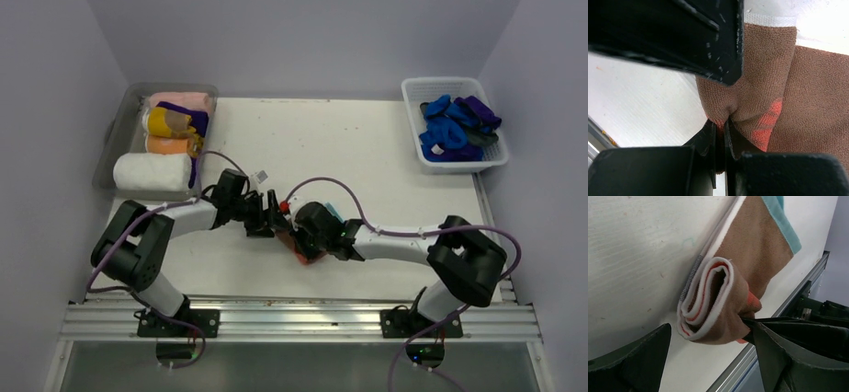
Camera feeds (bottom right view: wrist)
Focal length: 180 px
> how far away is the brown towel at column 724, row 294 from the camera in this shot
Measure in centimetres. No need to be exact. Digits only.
13
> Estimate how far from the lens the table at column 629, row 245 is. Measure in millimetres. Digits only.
115
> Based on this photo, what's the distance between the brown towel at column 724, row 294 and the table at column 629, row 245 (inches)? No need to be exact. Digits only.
3
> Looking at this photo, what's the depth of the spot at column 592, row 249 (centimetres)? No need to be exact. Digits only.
10
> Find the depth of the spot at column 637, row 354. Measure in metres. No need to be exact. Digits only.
0.09
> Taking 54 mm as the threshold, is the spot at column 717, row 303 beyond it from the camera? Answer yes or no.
Yes.
